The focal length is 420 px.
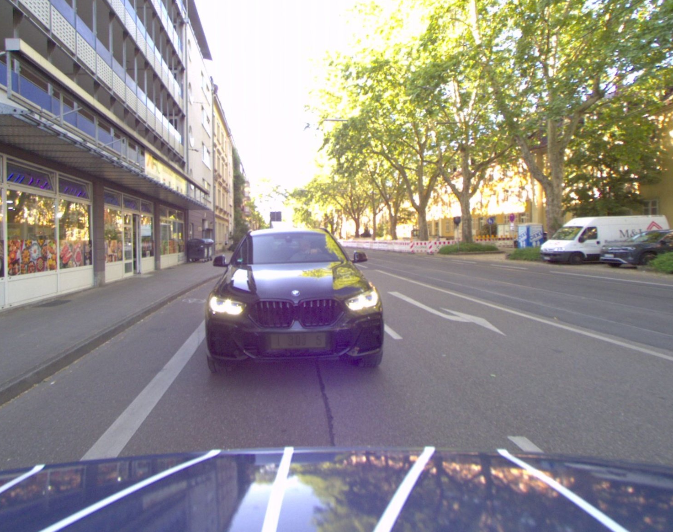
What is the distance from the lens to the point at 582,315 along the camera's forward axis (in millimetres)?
8752

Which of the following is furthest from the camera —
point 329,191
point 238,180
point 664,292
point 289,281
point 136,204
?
point 329,191

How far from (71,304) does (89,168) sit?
322 centimetres

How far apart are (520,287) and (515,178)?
133 feet

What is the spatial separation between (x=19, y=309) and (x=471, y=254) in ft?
103

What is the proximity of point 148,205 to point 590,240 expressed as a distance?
2131 centimetres

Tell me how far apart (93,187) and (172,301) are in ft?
13.4

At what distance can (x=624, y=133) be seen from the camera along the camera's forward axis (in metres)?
30.2

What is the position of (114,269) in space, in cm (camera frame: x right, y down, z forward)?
(-724, 13, 1275)

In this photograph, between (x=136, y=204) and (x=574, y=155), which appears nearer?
(x=136, y=204)

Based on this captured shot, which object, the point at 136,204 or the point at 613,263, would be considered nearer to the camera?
the point at 136,204

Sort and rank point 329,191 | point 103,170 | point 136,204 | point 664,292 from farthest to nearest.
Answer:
point 329,191 → point 136,204 → point 664,292 → point 103,170

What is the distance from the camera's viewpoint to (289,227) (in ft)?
128

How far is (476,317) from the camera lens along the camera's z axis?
8.72 metres

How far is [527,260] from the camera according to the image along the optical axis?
25145 mm

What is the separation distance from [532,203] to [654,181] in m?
15.9

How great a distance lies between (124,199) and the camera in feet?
45.7

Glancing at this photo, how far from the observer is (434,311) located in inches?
367

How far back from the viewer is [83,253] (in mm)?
10503

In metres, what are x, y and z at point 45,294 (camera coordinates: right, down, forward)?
(-6.59, 0.64, 8.71)

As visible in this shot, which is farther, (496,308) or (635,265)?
(635,265)

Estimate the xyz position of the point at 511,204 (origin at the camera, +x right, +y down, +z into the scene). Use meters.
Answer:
(19.68, -7.18, 50.06)

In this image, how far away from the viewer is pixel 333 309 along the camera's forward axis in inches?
166
